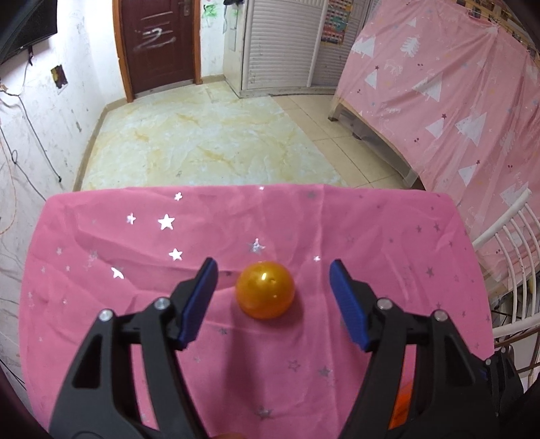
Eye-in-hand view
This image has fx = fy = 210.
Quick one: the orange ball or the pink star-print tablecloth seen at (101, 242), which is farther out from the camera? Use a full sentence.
Given the pink star-print tablecloth and the orange ball, the farther one from the lens is the pink star-print tablecloth.

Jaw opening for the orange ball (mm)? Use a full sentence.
The orange ball is roughly 39 millimetres across.

